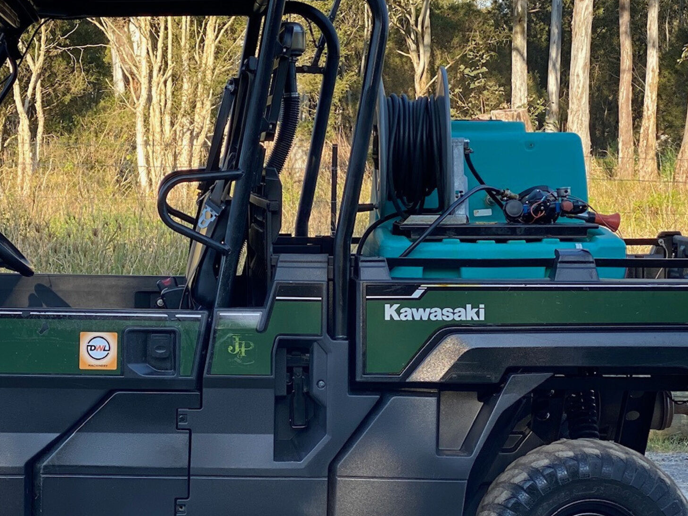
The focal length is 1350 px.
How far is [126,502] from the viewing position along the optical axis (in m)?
4.43

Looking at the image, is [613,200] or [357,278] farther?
[613,200]

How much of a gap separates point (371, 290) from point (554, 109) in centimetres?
3302

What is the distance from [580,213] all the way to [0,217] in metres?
6.52

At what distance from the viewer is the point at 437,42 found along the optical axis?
141 ft

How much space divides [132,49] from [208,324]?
13035 millimetres

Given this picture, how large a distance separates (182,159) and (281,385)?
6.95 m

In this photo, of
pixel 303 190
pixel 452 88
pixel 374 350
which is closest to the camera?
pixel 374 350

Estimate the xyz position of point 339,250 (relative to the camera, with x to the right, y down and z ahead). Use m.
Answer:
(-0.02, -0.02, 4.51)

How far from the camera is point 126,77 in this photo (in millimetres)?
20994

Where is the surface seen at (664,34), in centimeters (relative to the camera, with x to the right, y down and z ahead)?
(1001, -702, 4368)

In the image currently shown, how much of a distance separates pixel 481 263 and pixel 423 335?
590mm

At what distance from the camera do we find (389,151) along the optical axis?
5.01 metres

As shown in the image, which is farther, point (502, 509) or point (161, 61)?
point (161, 61)

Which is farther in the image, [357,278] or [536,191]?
[536,191]

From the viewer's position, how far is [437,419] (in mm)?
4573

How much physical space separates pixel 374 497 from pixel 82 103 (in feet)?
71.4

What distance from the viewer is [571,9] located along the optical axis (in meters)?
43.1

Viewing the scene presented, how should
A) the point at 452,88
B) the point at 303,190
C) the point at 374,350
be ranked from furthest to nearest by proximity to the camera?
the point at 452,88 → the point at 303,190 → the point at 374,350

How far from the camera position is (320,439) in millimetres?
4497

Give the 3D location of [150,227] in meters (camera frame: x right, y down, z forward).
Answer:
(-1.53, -0.24, 10.61)

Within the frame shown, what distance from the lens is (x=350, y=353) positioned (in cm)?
450

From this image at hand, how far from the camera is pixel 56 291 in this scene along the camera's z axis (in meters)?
5.49
